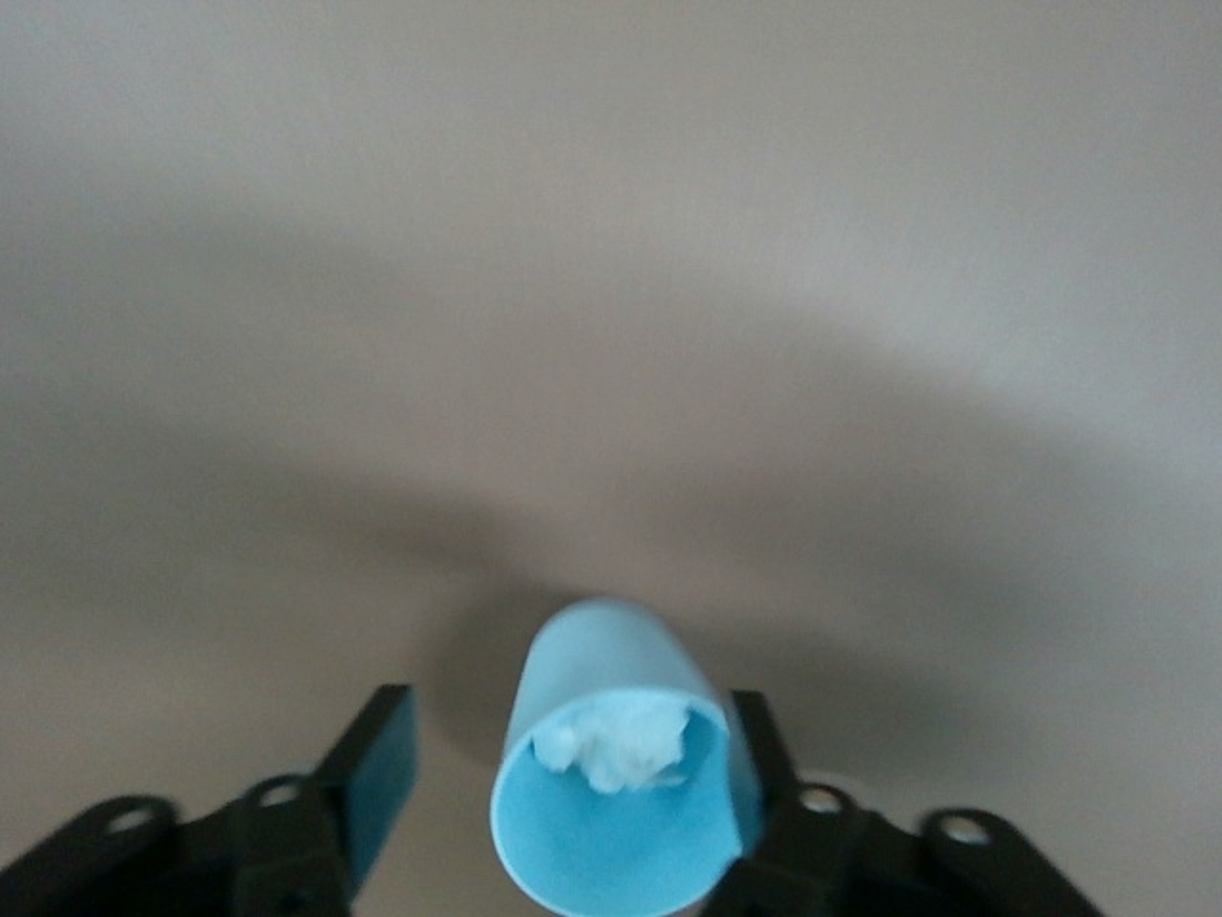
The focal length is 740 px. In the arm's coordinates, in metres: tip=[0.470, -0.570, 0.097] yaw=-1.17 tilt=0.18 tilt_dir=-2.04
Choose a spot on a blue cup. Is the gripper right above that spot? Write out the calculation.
Blue cup: at (602, 660)
Going straight down, the gripper lands at: (553, 576)
Offset right in the picture ~ 0.012 m
Offset up in the picture ~ -0.007 m
Picture right, in the arm's axes = (cos(yaw), sin(yaw)) = (cos(-1.17), sin(-1.17)) = (0.390, -0.921)
Picture up, in the arm's axes = (-sin(yaw), cos(yaw)) = (0.921, 0.390)
Move = offset right * picture right + offset up * picture up = 0.012 * (0.390, -0.921) + (-0.007) * (0.921, 0.390) = (-0.002, -0.014) m
Goal = tip + move = (0.470, -0.570) + (-0.002, -0.014) = (0.468, -0.584) m
Distance to move = sqrt((-0.002)**2 + (-0.014)**2) = 0.014 m
Lined up (within 0.02 m)? 0.014 < 0.02, so yes
